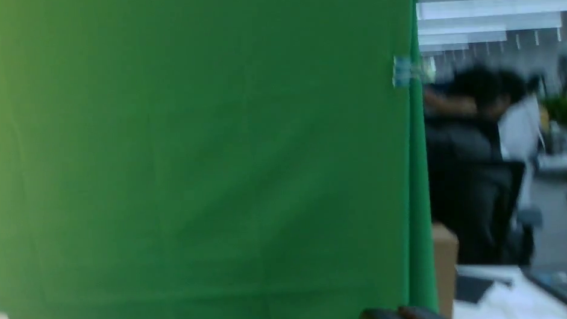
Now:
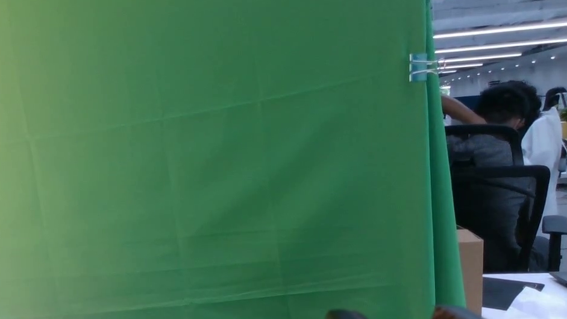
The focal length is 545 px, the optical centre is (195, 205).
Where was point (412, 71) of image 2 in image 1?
[396, 75]
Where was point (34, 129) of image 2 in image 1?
[21, 121]
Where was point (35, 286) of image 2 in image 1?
[20, 275]
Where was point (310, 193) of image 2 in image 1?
[292, 194]
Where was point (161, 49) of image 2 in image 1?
[150, 47]
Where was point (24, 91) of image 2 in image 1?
[11, 82]
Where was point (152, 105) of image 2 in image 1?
[140, 102]
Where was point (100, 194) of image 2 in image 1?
[86, 188]
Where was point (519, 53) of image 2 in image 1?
[505, 37]
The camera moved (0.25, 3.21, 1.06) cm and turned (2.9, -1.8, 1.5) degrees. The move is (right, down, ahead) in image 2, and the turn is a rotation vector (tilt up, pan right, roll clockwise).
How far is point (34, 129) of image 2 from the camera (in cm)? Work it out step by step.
Same point in image 1: (21, 121)
Lens distortion: small
Corrected for the turn = (21, 121) rotated by (-2.9, 1.8, -1.5) degrees = (39, 154)
Parallax in y = 154 - 129 = 25 px
Pixels from centre = 154 - 205 = -51 px
Depth = (focal length × move down - pixels from centre × move ahead) / parallax = (545 × 3.21 - (-51) × 1.06) / 25 = (1749.45 - (-54.06)) / 25 = 1803.51 / 25 = 72.1 cm
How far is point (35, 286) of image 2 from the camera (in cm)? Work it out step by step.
Same point in image 1: (20, 275)
Lens distortion: small
Corrected for the turn = (20, 275) rotated by (-2.9, 1.8, -1.5) degrees = (40, 307)
Parallax in y = 307 - 286 = 21 px
Pixels from centre = 307 - 205 = 102 px
Depth = (focal length × move down - pixels from centre × move ahead) / parallax = (545 × 3.21 - 102 × 1.06) / 21 = (1749.45 - 108.12) / 21 = 1641.33 / 21 = 78.2 cm
